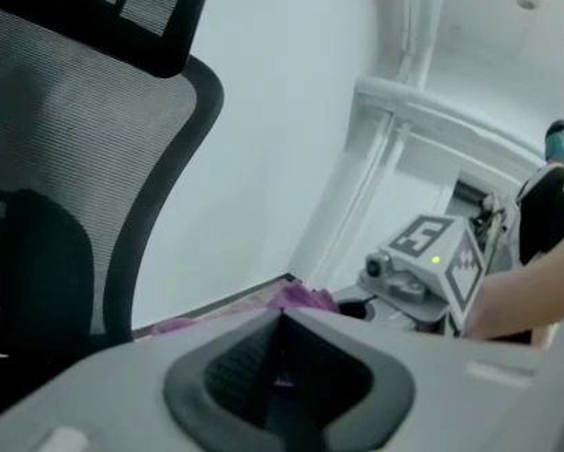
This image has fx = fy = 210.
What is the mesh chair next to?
A plain white wall

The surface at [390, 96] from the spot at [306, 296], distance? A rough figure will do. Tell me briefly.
About 211cm.

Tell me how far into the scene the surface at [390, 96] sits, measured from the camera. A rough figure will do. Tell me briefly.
I'd say 158cm.

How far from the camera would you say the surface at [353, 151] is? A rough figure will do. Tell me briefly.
Roughly 214cm from the viewpoint.

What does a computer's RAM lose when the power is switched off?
The data stored in it

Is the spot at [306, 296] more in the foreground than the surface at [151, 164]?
Yes.

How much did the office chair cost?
Can't tell from the photo

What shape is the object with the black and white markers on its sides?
It is a box-like shape with flat, angled faces.

